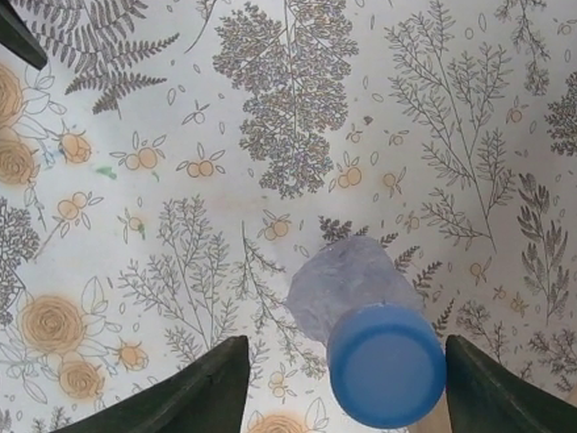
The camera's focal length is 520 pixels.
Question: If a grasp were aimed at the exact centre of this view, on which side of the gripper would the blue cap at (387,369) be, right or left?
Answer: right

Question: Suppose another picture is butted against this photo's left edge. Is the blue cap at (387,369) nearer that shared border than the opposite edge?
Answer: no

